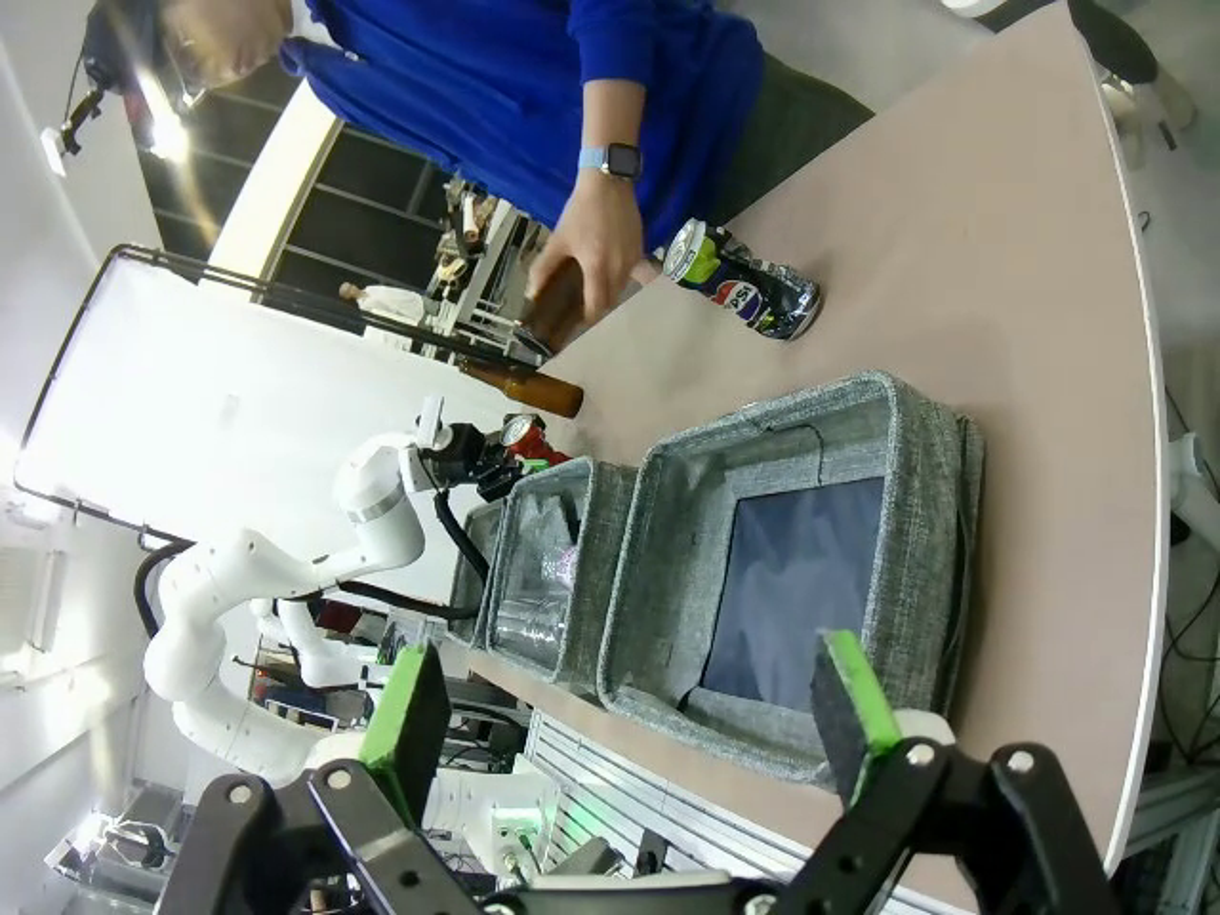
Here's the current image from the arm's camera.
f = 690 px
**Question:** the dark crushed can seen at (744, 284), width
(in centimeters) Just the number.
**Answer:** 4.8

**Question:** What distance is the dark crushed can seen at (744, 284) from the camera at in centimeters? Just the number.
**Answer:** 54.1

